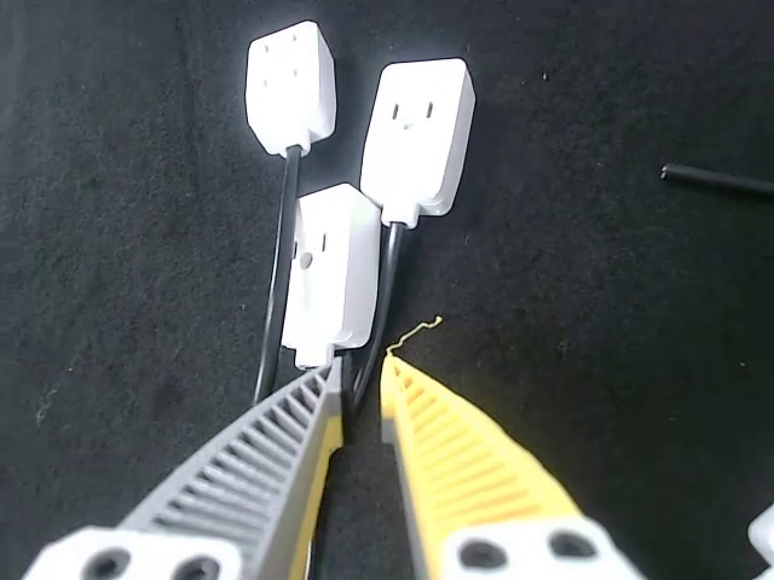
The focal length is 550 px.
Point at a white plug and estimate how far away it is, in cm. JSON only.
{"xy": [292, 81], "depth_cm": 19.4}
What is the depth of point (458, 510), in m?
0.086
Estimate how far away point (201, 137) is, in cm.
22.8
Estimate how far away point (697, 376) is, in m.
0.142
